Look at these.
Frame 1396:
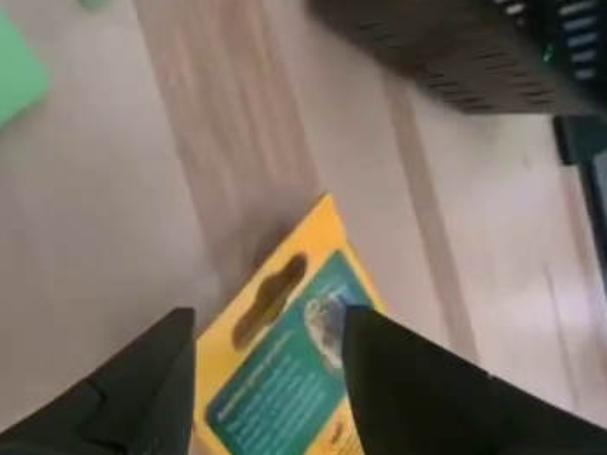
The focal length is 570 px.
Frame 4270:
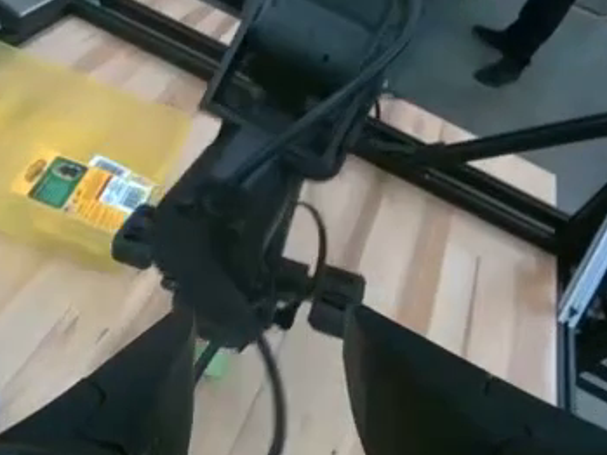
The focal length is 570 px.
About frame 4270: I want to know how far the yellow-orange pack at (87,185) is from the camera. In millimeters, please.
515 mm
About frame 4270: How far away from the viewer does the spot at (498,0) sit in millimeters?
3878 mm
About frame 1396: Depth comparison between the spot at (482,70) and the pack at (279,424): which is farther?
the spot at (482,70)
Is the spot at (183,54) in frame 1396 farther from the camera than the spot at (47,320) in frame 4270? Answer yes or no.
no
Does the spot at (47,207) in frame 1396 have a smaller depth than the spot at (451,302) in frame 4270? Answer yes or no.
yes
